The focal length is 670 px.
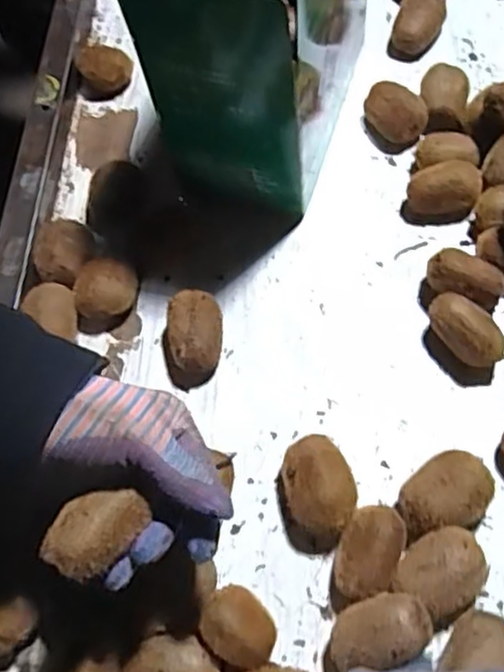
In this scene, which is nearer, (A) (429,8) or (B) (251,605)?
(B) (251,605)

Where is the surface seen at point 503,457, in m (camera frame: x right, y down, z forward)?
(0.188, 0.090, 0.487)

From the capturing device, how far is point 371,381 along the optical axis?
0.532 m

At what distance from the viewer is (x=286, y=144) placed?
1.681 ft

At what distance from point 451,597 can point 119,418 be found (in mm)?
239

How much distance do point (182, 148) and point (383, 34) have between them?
0.957ft

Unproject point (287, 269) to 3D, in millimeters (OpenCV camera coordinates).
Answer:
(32, -60, 587)

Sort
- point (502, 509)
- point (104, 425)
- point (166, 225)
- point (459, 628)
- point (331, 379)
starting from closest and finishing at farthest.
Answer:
point (104, 425)
point (459, 628)
point (502, 509)
point (331, 379)
point (166, 225)

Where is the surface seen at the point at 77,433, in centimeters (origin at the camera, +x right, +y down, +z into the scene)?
(-9.0, 4.9, 37.5)

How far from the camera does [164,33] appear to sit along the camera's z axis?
45.3 centimetres

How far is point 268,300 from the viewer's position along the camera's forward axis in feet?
1.901

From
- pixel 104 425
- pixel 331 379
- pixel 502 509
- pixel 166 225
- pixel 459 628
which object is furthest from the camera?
pixel 166 225

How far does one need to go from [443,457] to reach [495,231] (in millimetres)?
197

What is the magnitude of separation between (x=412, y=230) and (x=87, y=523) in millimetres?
362

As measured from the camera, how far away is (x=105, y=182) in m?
0.636

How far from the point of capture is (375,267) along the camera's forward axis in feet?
1.893

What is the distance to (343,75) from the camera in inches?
25.36

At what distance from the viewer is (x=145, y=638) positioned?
1.509 ft

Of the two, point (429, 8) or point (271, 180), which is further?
point (429, 8)

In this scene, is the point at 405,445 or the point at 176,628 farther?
the point at 405,445

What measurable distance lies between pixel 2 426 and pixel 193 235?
0.968 feet

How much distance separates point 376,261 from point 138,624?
0.327 m

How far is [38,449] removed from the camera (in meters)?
0.380
